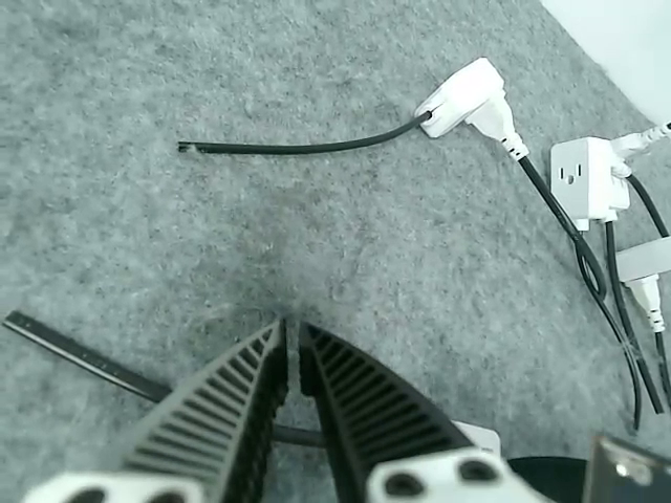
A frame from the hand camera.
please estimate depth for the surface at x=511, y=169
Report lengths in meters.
Approx. 0.294 meters.
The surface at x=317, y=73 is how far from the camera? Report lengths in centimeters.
Approx. 22.5 centimeters.
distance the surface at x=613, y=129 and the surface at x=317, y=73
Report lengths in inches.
Approx. 11.5 inches.
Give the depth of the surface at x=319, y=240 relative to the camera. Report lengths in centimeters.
Approx. 20.0 centimeters.
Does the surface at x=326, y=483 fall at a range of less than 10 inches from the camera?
Yes.
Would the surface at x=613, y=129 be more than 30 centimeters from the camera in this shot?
Yes.
